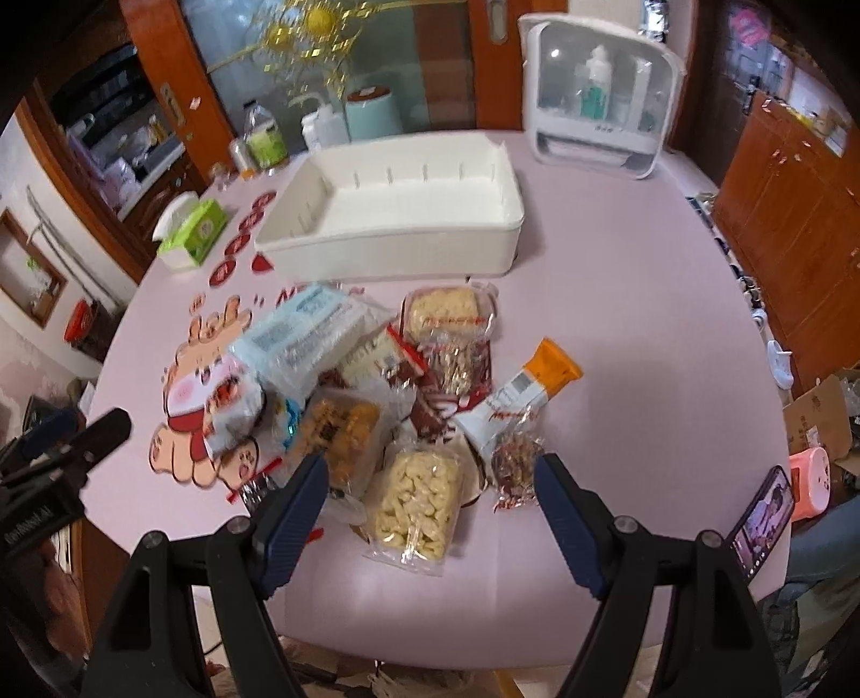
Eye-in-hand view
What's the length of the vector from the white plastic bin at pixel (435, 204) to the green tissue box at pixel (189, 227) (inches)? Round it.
18

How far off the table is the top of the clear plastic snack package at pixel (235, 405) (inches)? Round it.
2

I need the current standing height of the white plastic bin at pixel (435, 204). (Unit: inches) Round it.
3

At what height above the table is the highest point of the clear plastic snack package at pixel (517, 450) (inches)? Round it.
1

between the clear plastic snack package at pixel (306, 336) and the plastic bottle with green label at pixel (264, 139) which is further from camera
plastic bottle with green label

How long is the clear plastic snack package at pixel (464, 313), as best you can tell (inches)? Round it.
4

